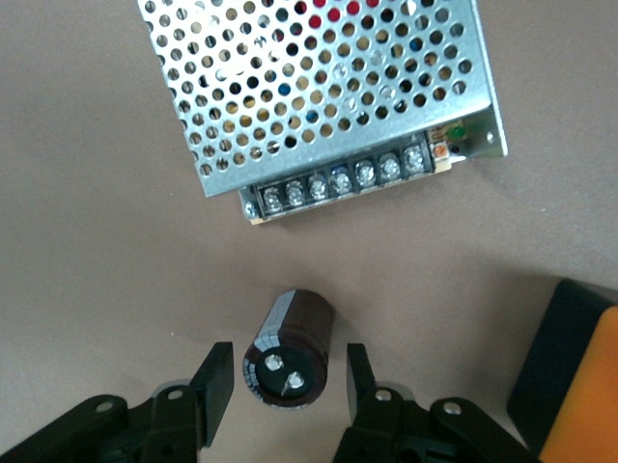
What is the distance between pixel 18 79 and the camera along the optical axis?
0.163m

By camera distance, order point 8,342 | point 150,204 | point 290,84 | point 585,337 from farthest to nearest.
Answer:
point 8,342 > point 150,204 > point 585,337 > point 290,84

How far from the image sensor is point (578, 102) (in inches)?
5.56

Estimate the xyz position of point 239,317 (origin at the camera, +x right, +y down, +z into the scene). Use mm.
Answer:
(-34, 38, 174)

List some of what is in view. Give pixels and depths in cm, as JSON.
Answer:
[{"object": "perforated metal box", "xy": [319, 92], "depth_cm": 11.3}]

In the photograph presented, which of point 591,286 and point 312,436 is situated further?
point 312,436

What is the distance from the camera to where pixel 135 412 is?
0.375 ft

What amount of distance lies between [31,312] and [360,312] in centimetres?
16.3

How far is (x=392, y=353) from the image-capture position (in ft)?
0.557

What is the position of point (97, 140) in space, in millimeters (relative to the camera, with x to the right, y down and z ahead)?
(-95, -42, 164)

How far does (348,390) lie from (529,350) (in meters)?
0.082

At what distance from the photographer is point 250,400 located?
18.2cm

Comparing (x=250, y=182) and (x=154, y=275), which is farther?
(x=154, y=275)

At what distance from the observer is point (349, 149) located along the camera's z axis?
4.48 inches

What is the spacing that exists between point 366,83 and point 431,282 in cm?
9.0

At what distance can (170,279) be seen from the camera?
17.4 centimetres

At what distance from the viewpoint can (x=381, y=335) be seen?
168 mm

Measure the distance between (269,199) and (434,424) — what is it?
92 mm
